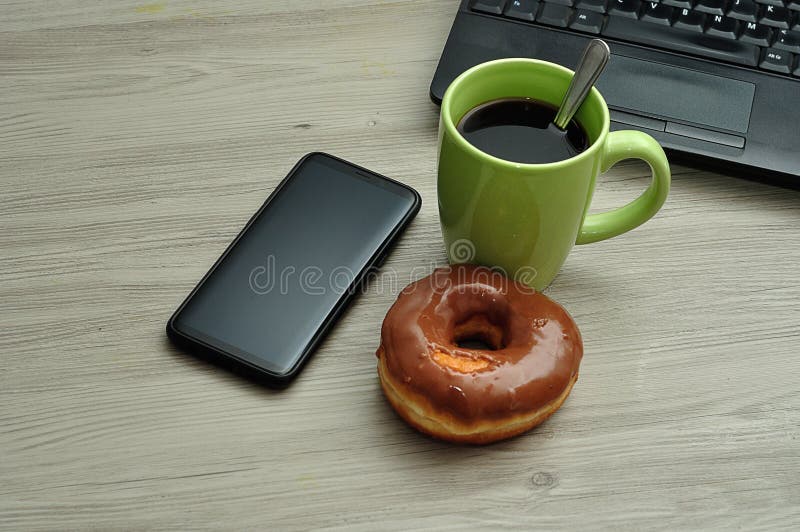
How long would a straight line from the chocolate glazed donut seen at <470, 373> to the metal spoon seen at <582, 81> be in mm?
155
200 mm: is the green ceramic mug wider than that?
no
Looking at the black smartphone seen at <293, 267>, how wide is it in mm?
68
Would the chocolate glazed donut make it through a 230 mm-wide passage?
yes
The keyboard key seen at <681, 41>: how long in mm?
92
